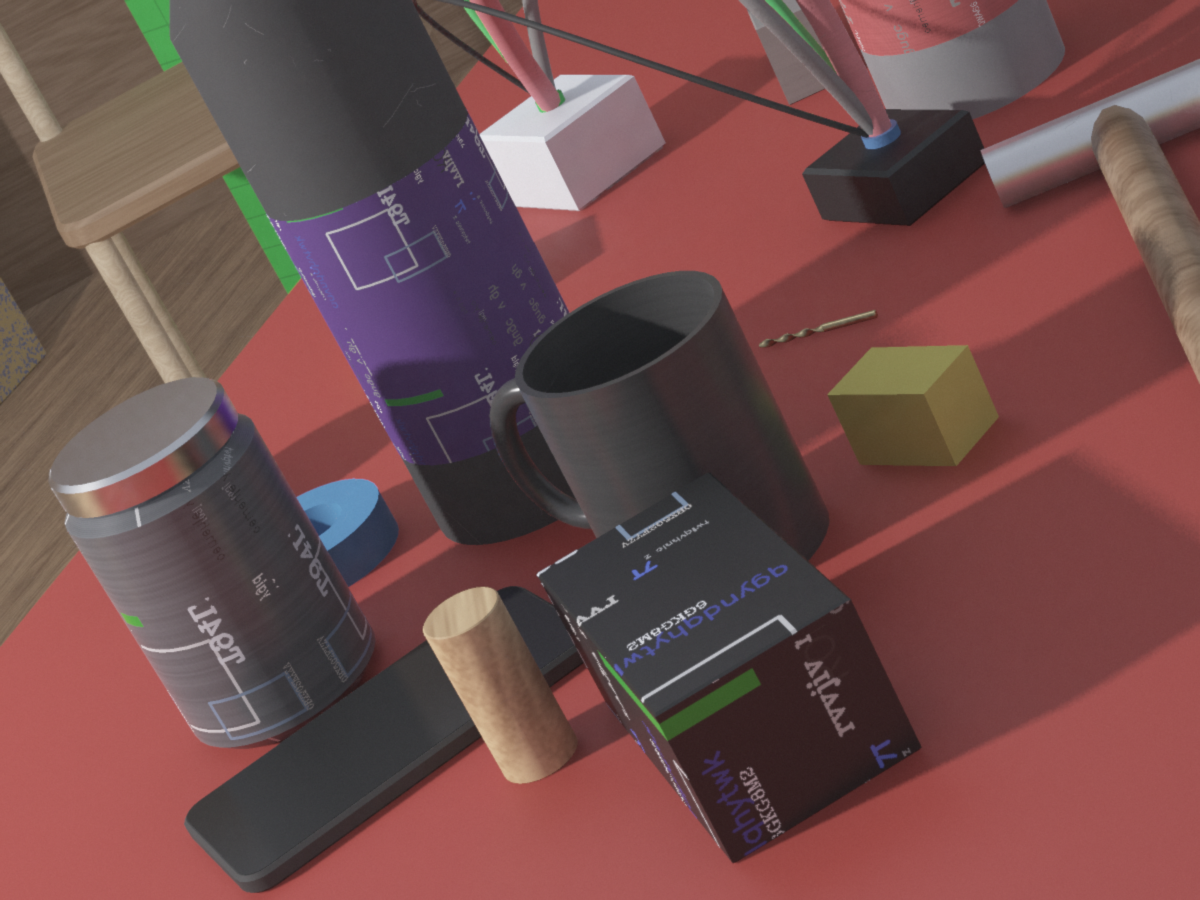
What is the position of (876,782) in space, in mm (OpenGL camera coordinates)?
(85, -102, -813)

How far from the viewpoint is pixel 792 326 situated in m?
1.119

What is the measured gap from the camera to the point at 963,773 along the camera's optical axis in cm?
79.8

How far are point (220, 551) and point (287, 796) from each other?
92 millimetres

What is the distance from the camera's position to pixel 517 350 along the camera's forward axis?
1.034 meters

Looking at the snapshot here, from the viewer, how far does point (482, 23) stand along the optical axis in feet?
4.380

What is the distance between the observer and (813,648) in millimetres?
794

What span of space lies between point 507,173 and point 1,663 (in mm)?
376

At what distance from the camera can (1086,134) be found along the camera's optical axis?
1.102 metres

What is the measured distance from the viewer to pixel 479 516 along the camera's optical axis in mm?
1062

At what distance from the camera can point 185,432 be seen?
3.141ft

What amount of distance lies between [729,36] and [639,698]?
0.746 metres

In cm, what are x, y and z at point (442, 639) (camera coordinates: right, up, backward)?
(-5.2, -6.2, -87.6)

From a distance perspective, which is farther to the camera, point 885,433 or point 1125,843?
point 885,433

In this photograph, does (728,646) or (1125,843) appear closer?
(1125,843)

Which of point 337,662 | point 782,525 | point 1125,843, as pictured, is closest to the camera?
point 1125,843

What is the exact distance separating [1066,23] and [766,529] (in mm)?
511
